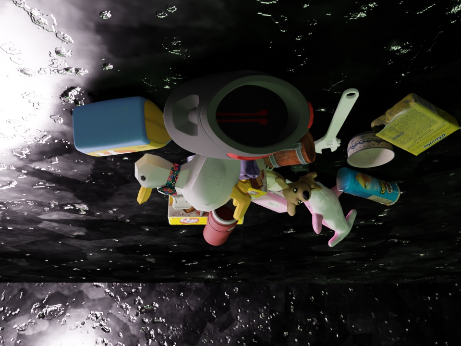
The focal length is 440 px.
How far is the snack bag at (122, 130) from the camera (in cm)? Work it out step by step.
Edge pixels: (72, 132), (163, 119)
Actual size across the line of sight ≈ 20.1 cm
Size in pixels = √((163 − 72)² + (132 − 119)²) = 92 px
Depth = focal length × actual size ÷ size in pixels = 440 × 20.1 ÷ 92 = 96.1 cm
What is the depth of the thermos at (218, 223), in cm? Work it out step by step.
Edge pixels: (230, 207), (207, 242)
Actual size across the line of sight ≈ 11.9 cm
Size in pixels = √((230 − 207)² + (242 − 207)²) = 42 px
Depth = focal length × actual size ÷ size in pixels = 440 × 11.9 ÷ 42 = 124.7 cm
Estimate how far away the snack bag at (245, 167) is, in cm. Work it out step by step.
Edge pixels: (187, 160), (258, 165)
Actual size across the line of sight ≈ 18.3 cm
Size in pixels = √((258 − 187)² + (165 − 160)²) = 71 px
Depth = focal length × actual size ÷ size in pixels = 440 × 18.3 ÷ 71 = 113.4 cm
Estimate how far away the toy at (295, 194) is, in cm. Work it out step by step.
Edge pixels: (277, 175), (293, 216)
Actual size across the line of sight ≈ 12.5 cm
Size in pixels = √((293 − 277)² + (216 − 175)²) = 44 px
Depth = focal length × actual size ÷ size in pixels = 440 × 12.5 ÷ 44 = 125.0 cm
